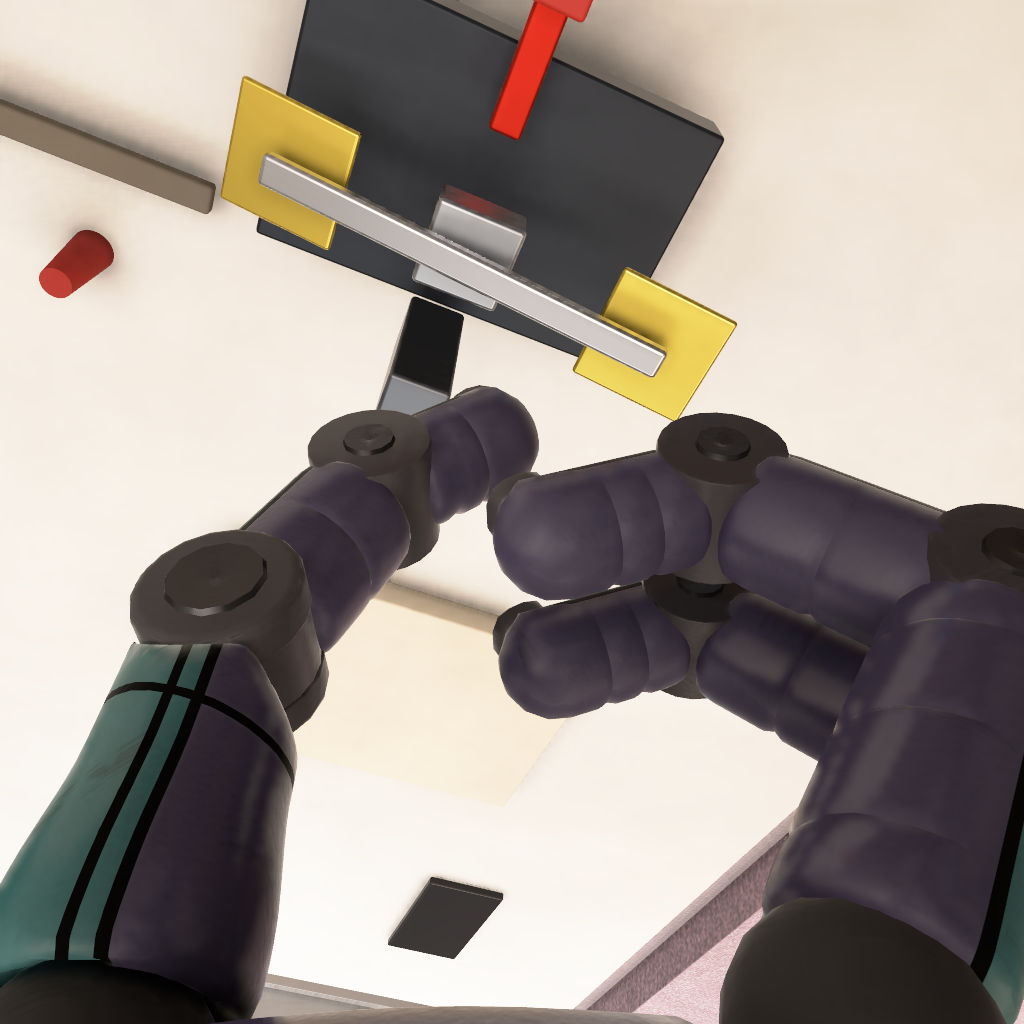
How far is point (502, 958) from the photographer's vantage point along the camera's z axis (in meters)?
0.964

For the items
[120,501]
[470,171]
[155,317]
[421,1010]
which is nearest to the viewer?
[421,1010]

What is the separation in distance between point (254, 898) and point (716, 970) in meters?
1.573

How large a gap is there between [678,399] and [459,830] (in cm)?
60.2

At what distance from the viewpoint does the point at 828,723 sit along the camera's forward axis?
0.069 meters

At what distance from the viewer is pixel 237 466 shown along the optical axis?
21.46 inches

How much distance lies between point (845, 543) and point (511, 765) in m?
0.672

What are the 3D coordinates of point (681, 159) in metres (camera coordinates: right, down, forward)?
(0.074, -0.153, 0.366)

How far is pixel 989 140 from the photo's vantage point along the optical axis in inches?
16.16

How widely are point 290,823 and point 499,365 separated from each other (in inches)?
20.99

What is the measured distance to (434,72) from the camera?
34.7 centimetres

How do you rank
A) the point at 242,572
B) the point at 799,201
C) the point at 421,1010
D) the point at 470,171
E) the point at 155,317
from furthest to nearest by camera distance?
the point at 155,317, the point at 799,201, the point at 470,171, the point at 242,572, the point at 421,1010

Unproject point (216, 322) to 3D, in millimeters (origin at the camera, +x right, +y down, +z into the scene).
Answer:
(-169, -109, 482)

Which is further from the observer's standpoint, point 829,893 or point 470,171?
point 470,171

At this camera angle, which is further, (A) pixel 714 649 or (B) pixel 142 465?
(B) pixel 142 465

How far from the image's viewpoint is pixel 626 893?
0.866m

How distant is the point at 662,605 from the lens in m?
0.076

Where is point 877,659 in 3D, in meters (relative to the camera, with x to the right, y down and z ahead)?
(0.023, 0.009, 0.054)

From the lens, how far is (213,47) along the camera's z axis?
39.5cm

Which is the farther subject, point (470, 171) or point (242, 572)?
point (470, 171)

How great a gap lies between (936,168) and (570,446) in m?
0.243

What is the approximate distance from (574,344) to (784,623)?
1.185 feet

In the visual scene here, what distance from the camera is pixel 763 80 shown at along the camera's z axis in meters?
0.397
